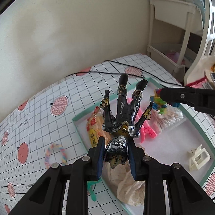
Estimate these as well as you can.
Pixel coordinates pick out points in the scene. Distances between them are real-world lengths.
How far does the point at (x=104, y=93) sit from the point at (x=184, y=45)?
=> approx 33.3 cm
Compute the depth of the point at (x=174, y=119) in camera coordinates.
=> It's 18.2 cm away.
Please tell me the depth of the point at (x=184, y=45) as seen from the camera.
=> That's 22.5 cm.
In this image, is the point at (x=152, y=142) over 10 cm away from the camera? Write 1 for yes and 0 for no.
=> 1
